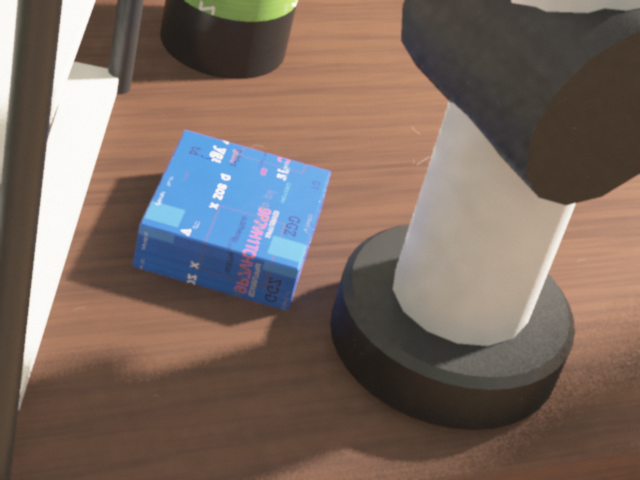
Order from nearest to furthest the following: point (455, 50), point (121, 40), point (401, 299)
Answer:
point (455, 50), point (401, 299), point (121, 40)

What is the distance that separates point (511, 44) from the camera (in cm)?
58.9

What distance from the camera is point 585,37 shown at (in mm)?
574

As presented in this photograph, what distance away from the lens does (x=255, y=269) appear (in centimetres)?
72.4

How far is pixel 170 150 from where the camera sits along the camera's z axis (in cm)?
81.5

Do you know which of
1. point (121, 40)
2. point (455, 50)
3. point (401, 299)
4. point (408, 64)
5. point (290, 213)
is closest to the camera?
point (455, 50)

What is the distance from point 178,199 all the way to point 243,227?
0.116 ft

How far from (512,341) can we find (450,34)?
16.0 centimetres

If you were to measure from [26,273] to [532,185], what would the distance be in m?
0.20

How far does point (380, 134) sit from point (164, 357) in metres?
0.23

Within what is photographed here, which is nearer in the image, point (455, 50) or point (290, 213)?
point (455, 50)

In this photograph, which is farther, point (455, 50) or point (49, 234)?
point (49, 234)

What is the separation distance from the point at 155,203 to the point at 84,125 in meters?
0.09

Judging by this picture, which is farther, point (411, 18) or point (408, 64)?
point (408, 64)

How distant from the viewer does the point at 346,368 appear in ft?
2.33

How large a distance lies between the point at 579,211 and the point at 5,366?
1.304ft

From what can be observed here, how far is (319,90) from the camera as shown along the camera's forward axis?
2.911ft

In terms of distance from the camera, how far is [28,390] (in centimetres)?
66.5

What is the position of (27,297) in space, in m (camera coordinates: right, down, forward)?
(-0.104, 0.020, 0.538)

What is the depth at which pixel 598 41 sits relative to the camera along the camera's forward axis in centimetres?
57.1

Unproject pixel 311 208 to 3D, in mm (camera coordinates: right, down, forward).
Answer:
(-4, -16, 756)

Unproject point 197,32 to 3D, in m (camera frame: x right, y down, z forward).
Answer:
(-0.070, -0.118, 0.861)

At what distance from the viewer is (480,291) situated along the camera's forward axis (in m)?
0.67
